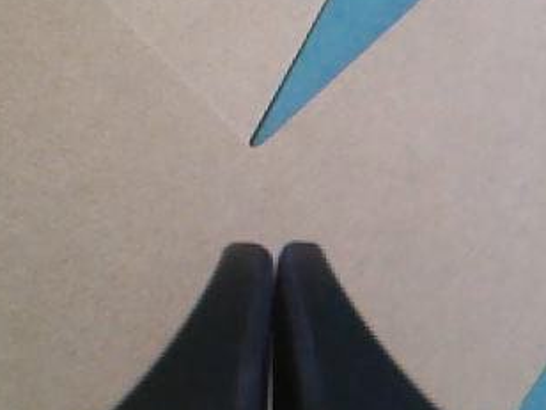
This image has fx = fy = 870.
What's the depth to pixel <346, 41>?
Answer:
25.9 cm
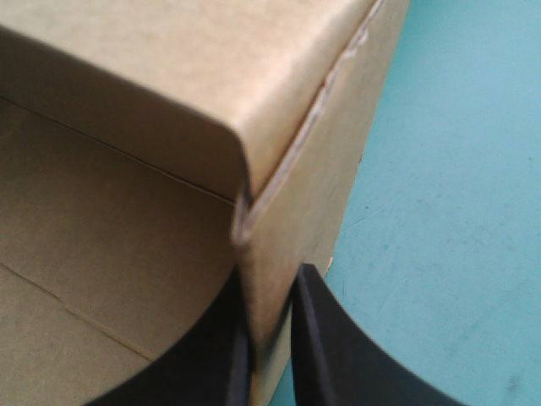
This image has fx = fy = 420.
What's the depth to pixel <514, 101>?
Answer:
30.6 cm
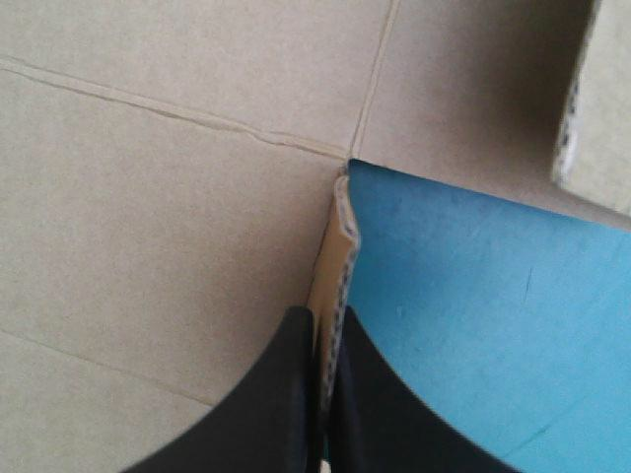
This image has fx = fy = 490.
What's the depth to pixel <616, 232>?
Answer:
17.3 cm
